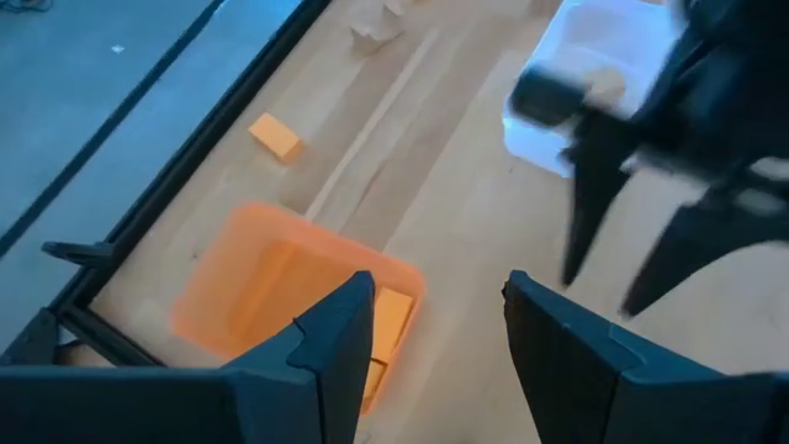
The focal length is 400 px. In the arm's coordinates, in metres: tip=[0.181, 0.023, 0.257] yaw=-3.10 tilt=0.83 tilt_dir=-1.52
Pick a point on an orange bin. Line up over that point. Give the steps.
Orange bin: at (290, 290)
Where the gripper would land: (413, 391)
Gap right in the picture ≈ -0.117 m
Gap up in the picture ≈ 0.090 m
Picture right, in the arm's axes = (cos(yaw), sin(yaw)) = (cos(-3.10), sin(-3.10)) = (-0.999, -0.042)
Picture up, in the arm's axes = (-sin(yaw), cos(yaw)) = (0.042, -0.999)
Move = gap right · picture right + gap up · picture up = -0.117 · (-0.999, -0.042) + 0.090 · (0.042, -0.999) = (0.121, -0.085) m
Target = tip + move = (0.181, 0.023) + (0.121, -0.085) = (0.302, -0.062) m
Length of the move = √(0.121² + (-0.085)²) = 0.148 m
Already lined up (within 0.02 m)? 0.148 ≥ 0.02, so no
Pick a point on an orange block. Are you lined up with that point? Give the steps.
Orange block: at (392, 320)
Where the gripper would land: (413, 391)
Gap right in the picture ≈ -0.018 m
Gap up in the picture ≈ 0.061 m
Picture right, in the arm's axes = (cos(yaw), sin(yaw)) = (cos(-3.10), sin(-3.10)) = (-0.999, -0.042)
Picture up, in the arm's axes = (-sin(yaw), cos(yaw)) = (0.042, -0.999)
Move = gap right · picture right + gap up · picture up = -0.018 · (-0.999, -0.042) + 0.061 · (0.042, -0.999) = (0.021, -0.060) m
Target = tip + move = (0.181, 0.023) + (0.021, -0.060) = (0.202, -0.037) m
Length of the move = √(0.021² + (-0.060)²) = 0.064 m
Lined up (within 0.02 m)? 0.064 ≥ 0.02, so no
